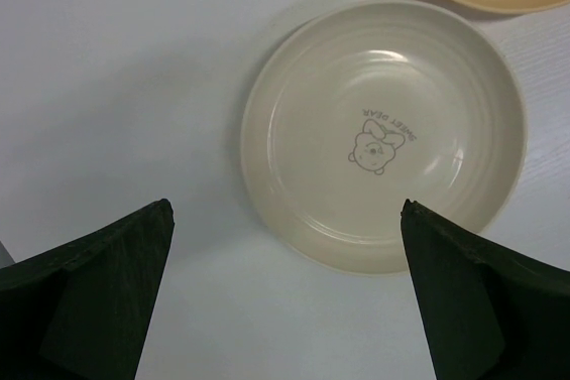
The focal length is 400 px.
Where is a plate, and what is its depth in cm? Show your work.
Pixel: (385, 105)
Opposite edges: (253, 201), (506, 66)
Apparent span = √((506 − 253)² + (201 − 66)²) = 287 px
Physical span ≈ 19.6 cm
Depth = focal length × physical span ÷ apparent span = 400 × 19.6 ÷ 287 = 27.3 cm
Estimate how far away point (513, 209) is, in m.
0.311
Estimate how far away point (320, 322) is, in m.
0.342
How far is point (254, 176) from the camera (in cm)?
28.7
